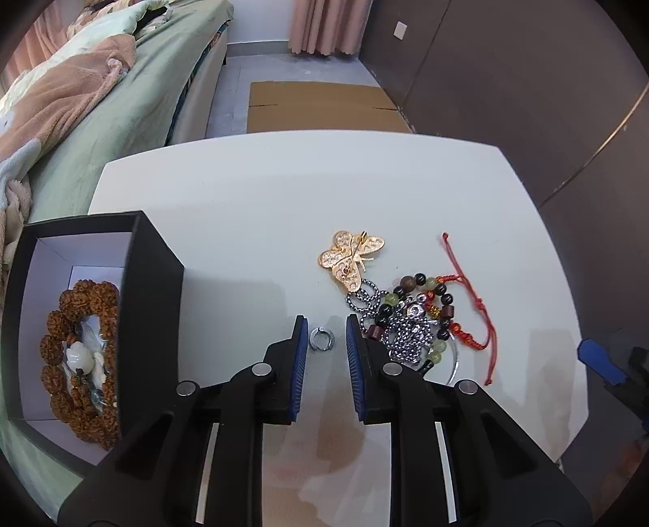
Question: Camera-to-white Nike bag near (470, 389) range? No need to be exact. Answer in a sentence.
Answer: I don't see any white Nike bag in this image.

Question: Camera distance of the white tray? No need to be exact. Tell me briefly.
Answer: I don't see a white tray.

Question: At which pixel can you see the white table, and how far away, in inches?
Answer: (263, 227), 6 inches

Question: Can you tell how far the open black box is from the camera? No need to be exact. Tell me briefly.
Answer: Roughly 4 inches from the viewpoint.

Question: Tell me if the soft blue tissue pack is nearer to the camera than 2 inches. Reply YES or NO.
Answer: There isn't a soft blue tissue pack in this view.

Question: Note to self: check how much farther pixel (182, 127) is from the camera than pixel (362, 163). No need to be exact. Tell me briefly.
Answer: Close to 9 inches.

